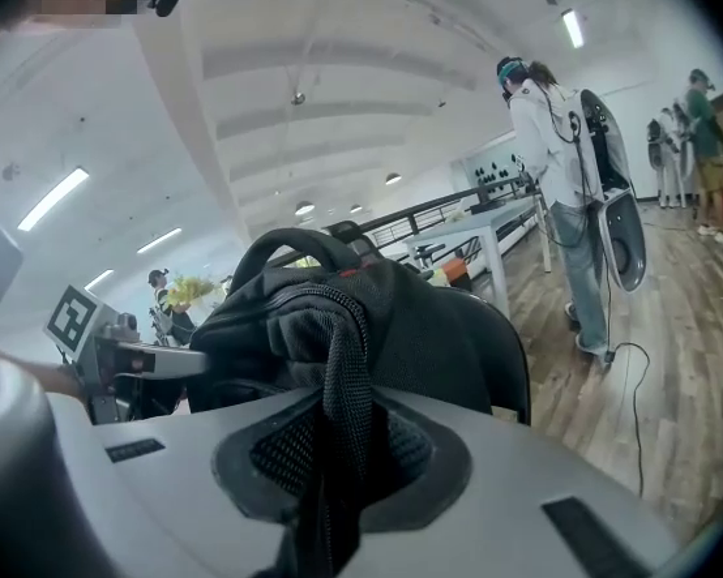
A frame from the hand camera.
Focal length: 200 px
Estimate how far from the lens the surface at (213, 189) is. Answer: Approximately 1.81 m.
Estimate how far from the lens the surface at (208, 355) is. Answer: Approximately 0.16 m.
Estimate how far from the lens the surface at (249, 148) is. Answer: Approximately 3.32 m.
Estimate how far from the lens the surface at (353, 121) is. Answer: Approximately 4.07 m.
Estimate how far from the lens the surface at (242, 196) is. Answer: Approximately 4.95 m.
Estimate how far from the lens the surface at (225, 228) is. Answer: Approximately 4.91 m.
